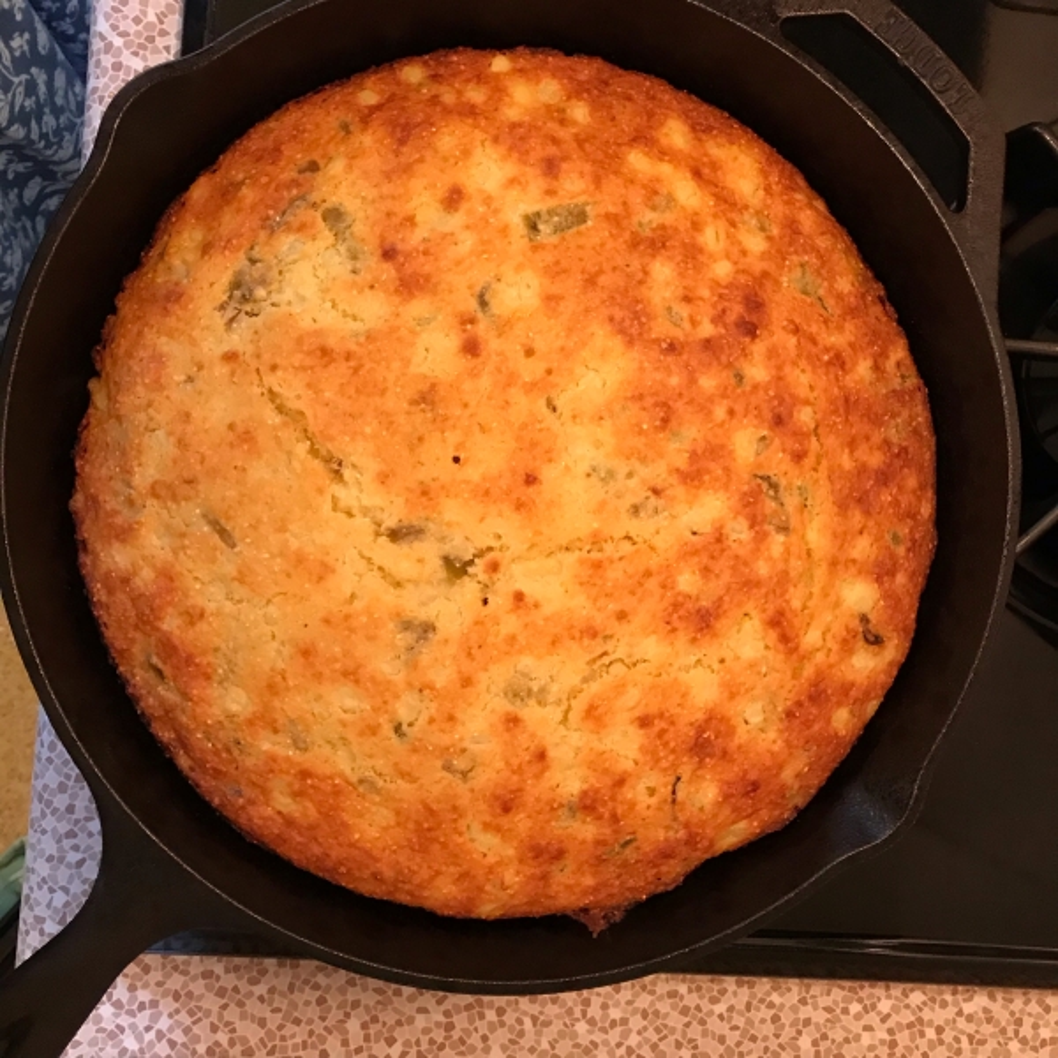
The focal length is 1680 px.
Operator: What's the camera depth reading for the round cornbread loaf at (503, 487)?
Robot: around 0.434 m
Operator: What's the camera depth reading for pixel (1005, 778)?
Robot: around 0.529 m
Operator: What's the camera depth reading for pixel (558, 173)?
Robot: around 0.447 m
